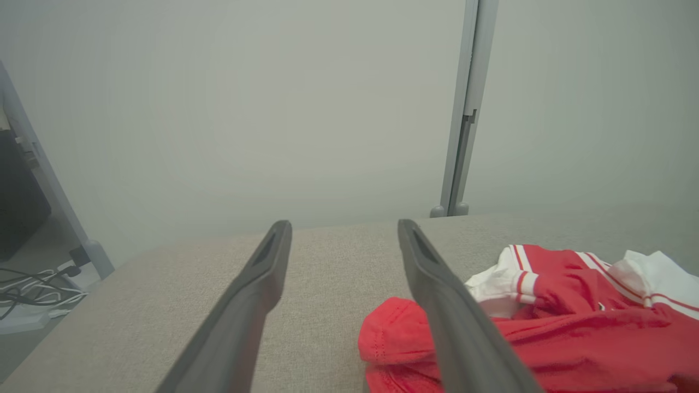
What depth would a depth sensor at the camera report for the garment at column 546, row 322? 192 mm
